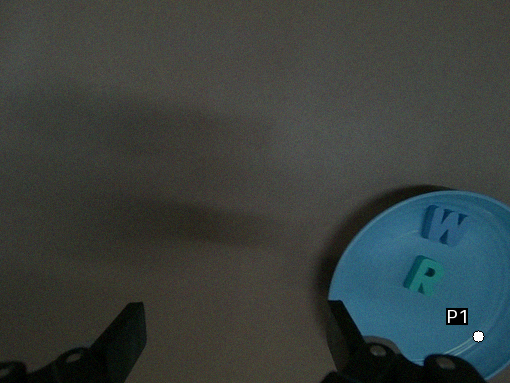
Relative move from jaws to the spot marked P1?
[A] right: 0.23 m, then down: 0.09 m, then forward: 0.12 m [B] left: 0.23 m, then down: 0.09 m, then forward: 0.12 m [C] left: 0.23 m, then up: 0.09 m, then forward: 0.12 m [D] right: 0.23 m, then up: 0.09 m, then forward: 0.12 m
A
